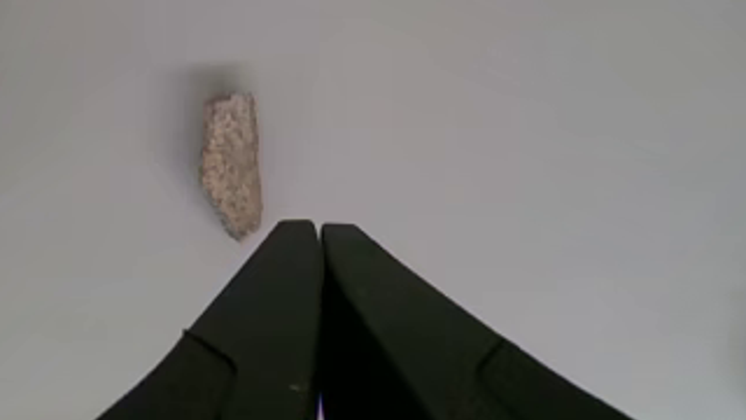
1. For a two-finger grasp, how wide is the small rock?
2.7 cm
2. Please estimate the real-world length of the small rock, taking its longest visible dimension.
6.6 cm
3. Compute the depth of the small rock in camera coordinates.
41.9 cm
